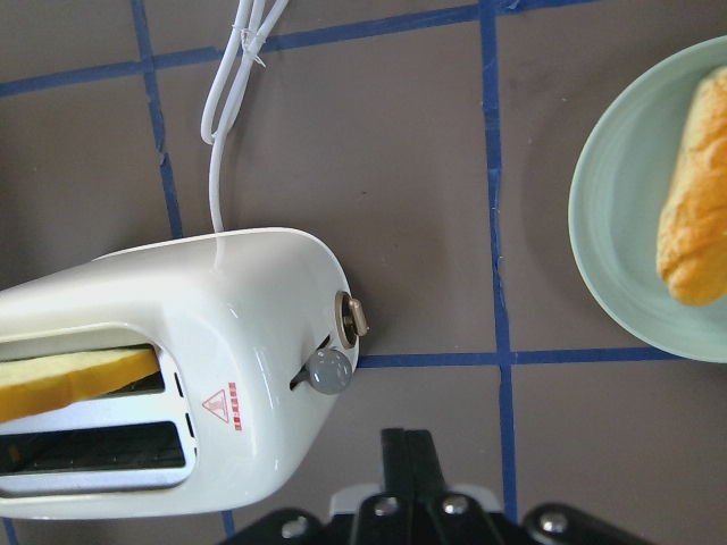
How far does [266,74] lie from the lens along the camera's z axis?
37.3cm

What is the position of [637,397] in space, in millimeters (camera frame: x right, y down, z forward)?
(193, 93, 377)

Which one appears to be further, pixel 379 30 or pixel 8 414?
pixel 379 30

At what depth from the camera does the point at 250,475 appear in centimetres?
25.9

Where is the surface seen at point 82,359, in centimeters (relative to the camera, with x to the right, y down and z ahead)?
(-13.4, 4.2, 24.3)

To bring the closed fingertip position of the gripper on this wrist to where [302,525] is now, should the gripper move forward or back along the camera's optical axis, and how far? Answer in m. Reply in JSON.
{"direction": "back", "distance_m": 0.055}

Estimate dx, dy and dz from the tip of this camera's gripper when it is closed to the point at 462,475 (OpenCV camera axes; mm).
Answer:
(63, 103, 256)

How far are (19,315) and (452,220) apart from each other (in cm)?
26.7

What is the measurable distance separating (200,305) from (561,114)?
0.257 meters

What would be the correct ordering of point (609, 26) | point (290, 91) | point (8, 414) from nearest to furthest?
point (8, 414)
point (609, 26)
point (290, 91)

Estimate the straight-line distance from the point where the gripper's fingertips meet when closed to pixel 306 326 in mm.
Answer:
146

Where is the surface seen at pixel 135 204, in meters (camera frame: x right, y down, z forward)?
(-0.185, -0.051, 0.415)

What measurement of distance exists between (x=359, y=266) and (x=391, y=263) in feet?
0.079

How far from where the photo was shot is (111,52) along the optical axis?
1.280ft

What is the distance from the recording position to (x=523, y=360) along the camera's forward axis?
0.386 m

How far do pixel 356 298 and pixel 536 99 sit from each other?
188mm

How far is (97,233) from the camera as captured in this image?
0.427 m

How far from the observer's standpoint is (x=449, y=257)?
1.245ft

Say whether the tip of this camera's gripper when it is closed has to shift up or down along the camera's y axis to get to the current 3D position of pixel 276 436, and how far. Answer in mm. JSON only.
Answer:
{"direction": "down", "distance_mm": 22}

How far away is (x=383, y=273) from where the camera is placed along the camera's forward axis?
1.282 feet

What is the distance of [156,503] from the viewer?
27.4 cm

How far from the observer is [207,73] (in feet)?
1.251

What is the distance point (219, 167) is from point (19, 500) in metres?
0.241

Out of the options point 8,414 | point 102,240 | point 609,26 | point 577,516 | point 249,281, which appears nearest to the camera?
point 577,516

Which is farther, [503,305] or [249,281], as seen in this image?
[503,305]

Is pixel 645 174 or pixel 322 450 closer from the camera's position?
pixel 645 174

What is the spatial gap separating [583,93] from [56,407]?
33.9 centimetres
